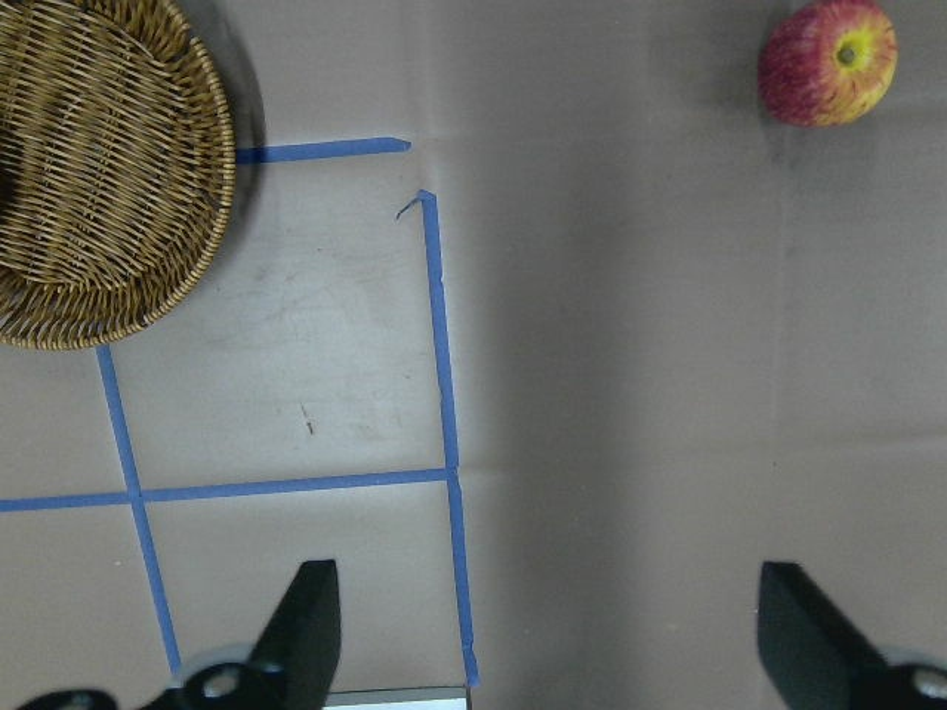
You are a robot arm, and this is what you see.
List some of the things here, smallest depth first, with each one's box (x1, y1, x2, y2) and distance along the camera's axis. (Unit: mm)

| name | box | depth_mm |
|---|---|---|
| red apple | [758, 0, 898, 127] | 381 |
| brown wicker basket | [0, 0, 235, 349] | 438 |

